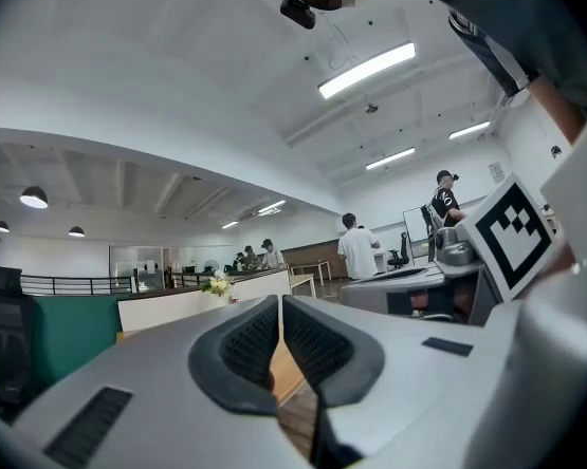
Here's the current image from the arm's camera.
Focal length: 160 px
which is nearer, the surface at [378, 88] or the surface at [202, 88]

surface at [202, 88]

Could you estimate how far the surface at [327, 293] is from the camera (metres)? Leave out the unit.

4.13

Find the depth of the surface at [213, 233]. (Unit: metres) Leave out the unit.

5.58

